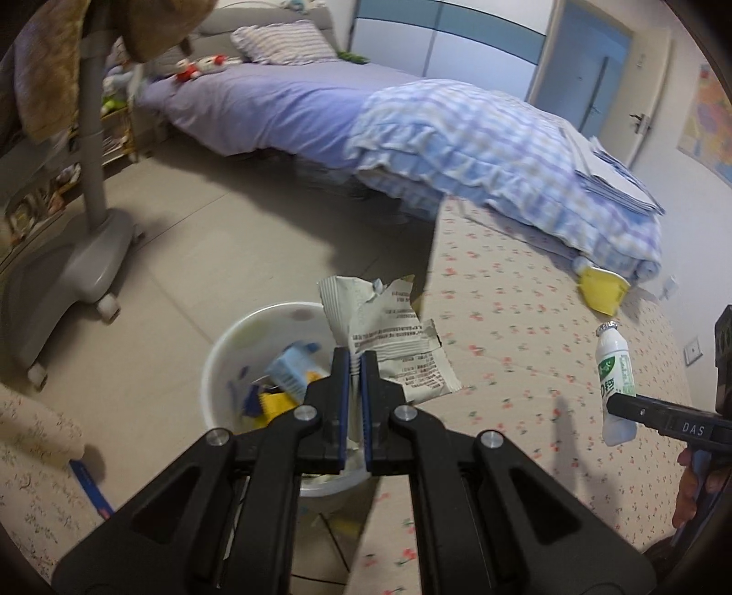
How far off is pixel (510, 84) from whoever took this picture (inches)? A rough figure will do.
Pixel (510, 84) sits about 60 inches away.
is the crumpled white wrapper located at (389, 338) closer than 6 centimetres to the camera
No
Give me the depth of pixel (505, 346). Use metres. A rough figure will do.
0.28 metres.
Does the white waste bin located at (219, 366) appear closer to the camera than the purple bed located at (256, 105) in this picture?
Yes
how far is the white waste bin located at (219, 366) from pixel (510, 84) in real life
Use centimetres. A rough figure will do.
Roughly 250 centimetres.
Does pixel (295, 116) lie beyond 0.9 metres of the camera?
No
